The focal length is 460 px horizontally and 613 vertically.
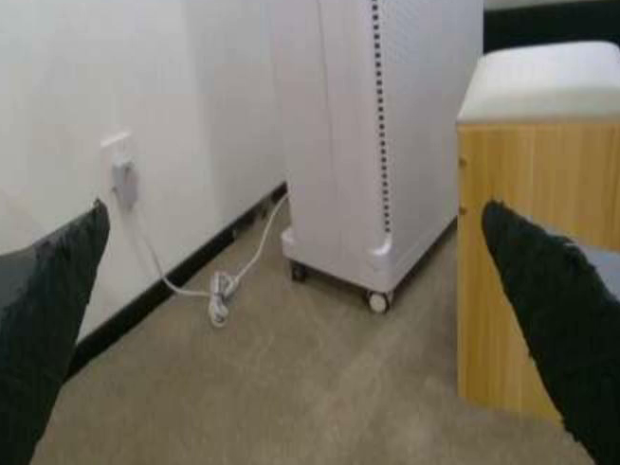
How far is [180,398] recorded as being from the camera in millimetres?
975

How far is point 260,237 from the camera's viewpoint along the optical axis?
1479 mm

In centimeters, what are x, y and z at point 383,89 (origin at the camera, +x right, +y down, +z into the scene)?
(14.3, -21.3, 92.3)

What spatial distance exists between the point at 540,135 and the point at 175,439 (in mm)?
748

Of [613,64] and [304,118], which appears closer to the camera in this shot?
[613,64]

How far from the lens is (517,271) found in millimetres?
117

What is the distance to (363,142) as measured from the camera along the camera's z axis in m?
0.963

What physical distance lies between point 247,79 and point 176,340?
0.671 meters

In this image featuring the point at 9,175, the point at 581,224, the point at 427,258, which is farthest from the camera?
the point at 427,258

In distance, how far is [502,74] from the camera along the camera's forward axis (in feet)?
2.613

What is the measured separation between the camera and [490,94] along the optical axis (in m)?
0.739

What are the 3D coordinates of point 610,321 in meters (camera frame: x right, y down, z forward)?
(0.055, 0.012, 0.090)

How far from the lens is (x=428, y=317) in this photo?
1067 mm

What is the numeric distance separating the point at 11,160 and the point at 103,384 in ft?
1.422

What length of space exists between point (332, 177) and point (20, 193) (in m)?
0.695

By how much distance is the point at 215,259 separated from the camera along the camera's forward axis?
1408mm

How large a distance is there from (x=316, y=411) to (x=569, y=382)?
83.6 cm

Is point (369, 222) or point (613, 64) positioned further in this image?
point (369, 222)

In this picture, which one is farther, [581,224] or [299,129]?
[299,129]

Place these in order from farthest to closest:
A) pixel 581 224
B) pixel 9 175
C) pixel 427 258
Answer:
pixel 427 258, pixel 9 175, pixel 581 224

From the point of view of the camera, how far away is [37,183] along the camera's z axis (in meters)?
0.974

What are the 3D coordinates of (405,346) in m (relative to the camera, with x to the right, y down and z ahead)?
(0.200, 0.181, 1.007)

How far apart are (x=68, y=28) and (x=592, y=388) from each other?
1135mm
